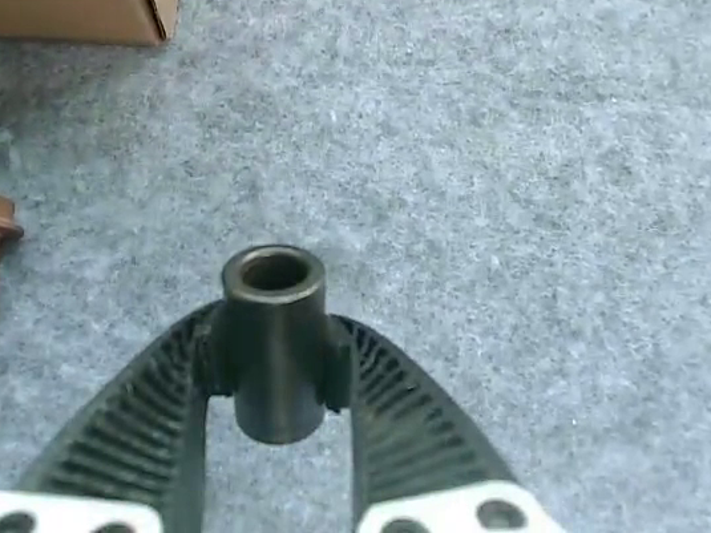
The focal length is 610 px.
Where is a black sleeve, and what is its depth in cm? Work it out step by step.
Pixel: (273, 306)
Opposite edges: (211, 356), (332, 333)
Span in pixels = sqrt((332 - 211)**2 + (356 - 333)**2) = 123 px
Real span ~ 2.2 cm
Depth = focal length * real span / span in pixels = 610 * 2.2 / 123 = 10.9 cm
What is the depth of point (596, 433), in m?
0.15
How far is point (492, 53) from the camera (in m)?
0.19
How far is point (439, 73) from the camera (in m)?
0.19
